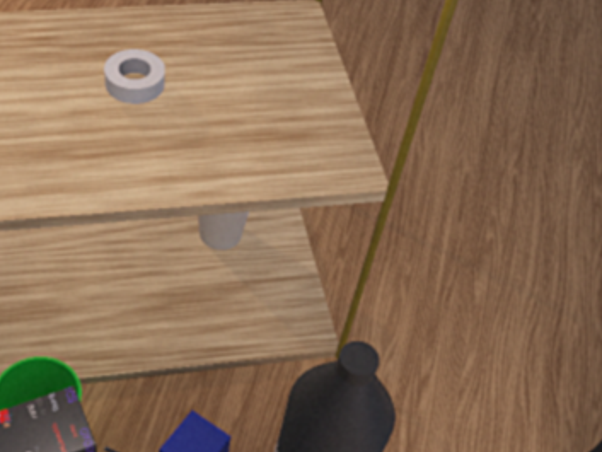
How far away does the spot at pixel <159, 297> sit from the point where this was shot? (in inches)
40.1 inches.
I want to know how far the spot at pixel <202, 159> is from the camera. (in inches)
31.4 inches.
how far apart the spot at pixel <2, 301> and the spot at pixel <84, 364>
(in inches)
5.1 inches.
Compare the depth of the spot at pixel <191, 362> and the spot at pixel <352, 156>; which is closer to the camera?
The spot at pixel <352, 156>.
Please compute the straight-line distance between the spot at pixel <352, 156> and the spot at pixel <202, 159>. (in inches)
5.6 inches.
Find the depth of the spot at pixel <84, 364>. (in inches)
37.3 inches.
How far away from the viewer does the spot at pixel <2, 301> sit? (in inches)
38.7 inches.
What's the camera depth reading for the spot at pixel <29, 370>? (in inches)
33.8 inches.
